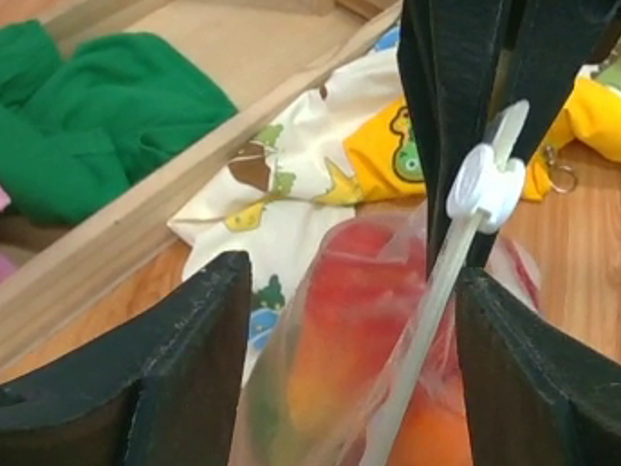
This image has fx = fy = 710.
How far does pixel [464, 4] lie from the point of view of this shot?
143 millimetres
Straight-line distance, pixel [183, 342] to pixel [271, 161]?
389 millimetres
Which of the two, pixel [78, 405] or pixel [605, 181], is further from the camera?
pixel [605, 181]
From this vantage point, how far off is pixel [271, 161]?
482 millimetres
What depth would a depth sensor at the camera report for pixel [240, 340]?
140 millimetres
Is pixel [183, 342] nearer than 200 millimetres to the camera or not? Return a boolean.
true
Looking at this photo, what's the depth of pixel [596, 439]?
62 millimetres
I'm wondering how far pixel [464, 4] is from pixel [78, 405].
110 millimetres
